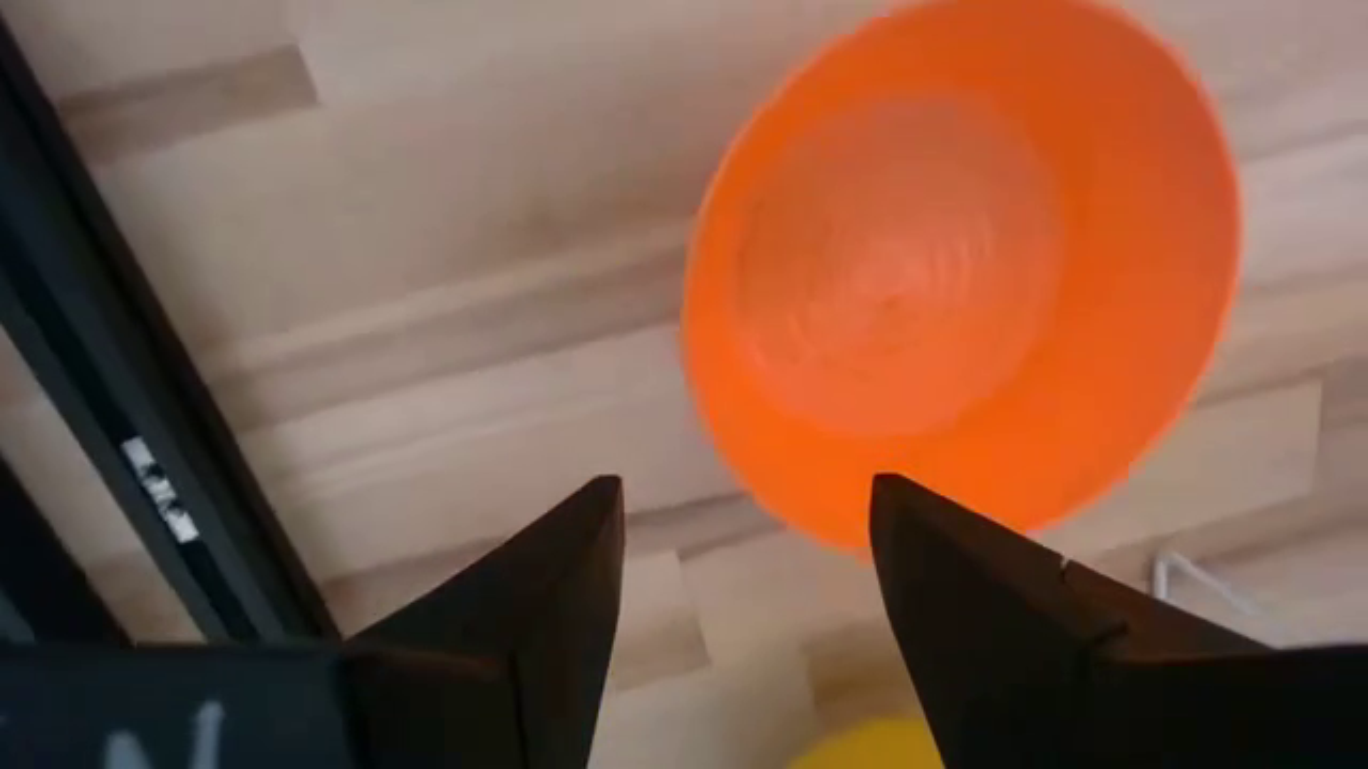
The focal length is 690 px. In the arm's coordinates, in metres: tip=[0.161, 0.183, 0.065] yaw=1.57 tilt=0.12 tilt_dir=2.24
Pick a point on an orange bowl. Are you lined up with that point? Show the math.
Orange bowl: pixel (967, 255)
Going straight down, the gripper lands at: (717, 425)
Error right in the image ~ 0.072 m
Error up in the image ~ 0.033 m
Image right, in the arm's axes = (cos(yaw), sin(yaw)) = (cos(1.57), sin(1.57)) = (0.001, 1.000)
Image up, in the arm's axes = (-sin(yaw), cos(yaw)) = (-1.000, 0.001)
Move = error right * image right + error up * image up = 0.072 * (0.001, 1.000) + 0.033 * (-1.000, 0.001) = (-0.033, 0.072) m
Target = tip + move = (0.161, 0.183) + (-0.033, 0.072) = (0.128, 0.255) m
Length of the move = sqrt((-0.033)**2 + 0.072**2) = 0.079 m
Lined up (within 0.02 m)? 0.079 >= 0.02, so no
